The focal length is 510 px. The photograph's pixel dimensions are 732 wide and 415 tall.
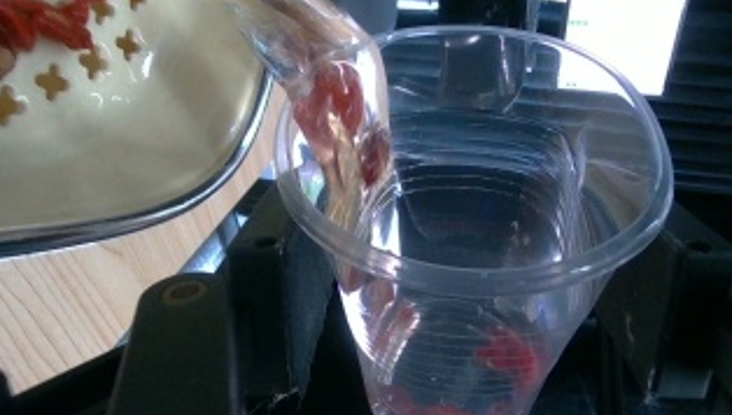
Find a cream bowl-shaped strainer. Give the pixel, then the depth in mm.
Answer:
[122,155], 117 mm

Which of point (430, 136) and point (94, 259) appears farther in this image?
point (94, 259)

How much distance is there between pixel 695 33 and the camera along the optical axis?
2.031 meters

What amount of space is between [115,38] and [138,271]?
198 millimetres

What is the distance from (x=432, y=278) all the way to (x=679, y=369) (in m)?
0.043

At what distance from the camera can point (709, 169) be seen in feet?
7.886

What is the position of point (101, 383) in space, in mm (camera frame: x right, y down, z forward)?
(-34, 22, 69)

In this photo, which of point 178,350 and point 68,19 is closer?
point 178,350

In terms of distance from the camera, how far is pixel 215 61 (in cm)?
13.4

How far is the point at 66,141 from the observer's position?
0.366 feet

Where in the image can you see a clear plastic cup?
(495,190)

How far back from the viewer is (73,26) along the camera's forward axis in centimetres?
10.7

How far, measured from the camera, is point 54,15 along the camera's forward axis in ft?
0.336

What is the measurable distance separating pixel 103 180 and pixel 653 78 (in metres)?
2.175

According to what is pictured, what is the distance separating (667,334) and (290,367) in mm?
56

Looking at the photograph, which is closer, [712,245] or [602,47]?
[712,245]

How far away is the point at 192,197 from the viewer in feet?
0.380

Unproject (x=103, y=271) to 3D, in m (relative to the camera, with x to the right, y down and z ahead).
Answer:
(-0.132, 0.032, 0.269)

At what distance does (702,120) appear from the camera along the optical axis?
2258 mm
